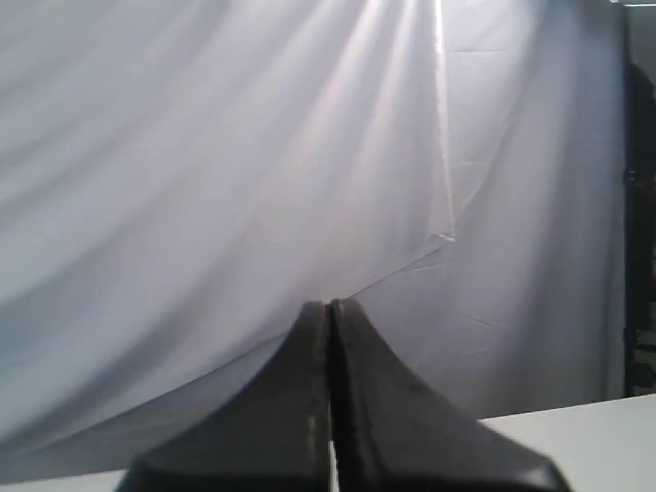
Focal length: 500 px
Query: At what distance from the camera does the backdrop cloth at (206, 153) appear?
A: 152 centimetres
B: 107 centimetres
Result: B
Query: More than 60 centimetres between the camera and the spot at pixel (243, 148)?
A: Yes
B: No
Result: A
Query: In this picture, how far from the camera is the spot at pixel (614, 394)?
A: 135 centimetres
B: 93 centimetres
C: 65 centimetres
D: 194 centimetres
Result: A
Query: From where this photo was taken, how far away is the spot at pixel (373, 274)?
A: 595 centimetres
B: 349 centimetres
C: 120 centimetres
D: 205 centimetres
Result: C
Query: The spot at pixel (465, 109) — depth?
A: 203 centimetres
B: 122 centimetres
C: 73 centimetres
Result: B
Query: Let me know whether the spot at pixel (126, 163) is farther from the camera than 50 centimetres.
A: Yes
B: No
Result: A
